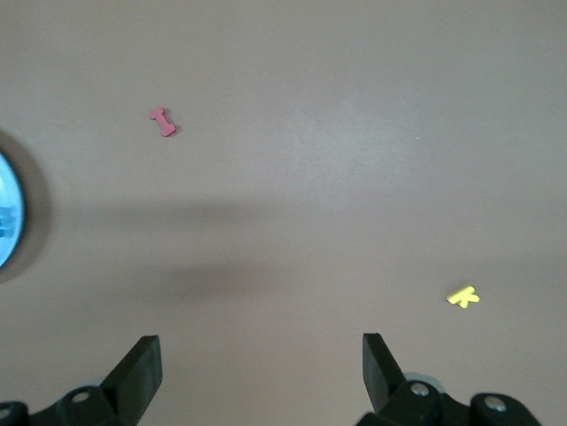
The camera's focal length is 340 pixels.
how far away is point (83, 178) from the camera in this shot
In centimetres, please. Leave out the unit.
38.8
Tell me how far into the scene point (19, 358) sits, measured from the camera. In centimetres, please. Leave out the unit.
41.2
Let me know the depth of point (33, 400). In centimetres, please. Leave out the unit.
41.9
Distance of point (454, 216) from the lens in centimetres? Leave out the unit.
40.6
